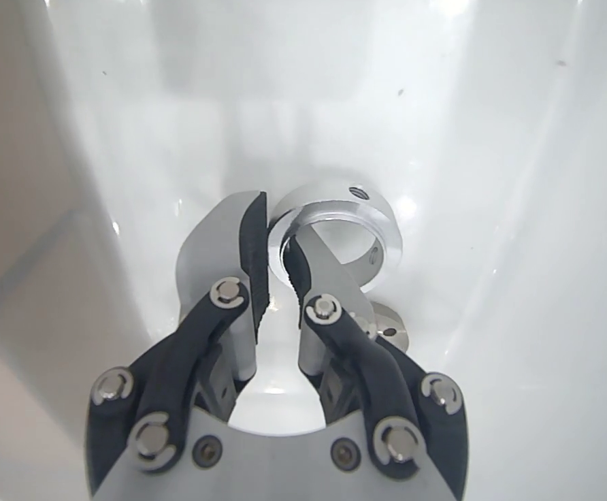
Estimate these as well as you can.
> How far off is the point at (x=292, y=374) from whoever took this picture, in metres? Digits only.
0.20
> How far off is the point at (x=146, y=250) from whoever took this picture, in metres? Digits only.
0.14
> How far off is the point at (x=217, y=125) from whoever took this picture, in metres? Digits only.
0.11
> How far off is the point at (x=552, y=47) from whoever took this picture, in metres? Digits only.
0.10
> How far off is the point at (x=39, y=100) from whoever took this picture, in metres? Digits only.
0.09
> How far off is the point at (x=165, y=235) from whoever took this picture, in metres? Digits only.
0.14
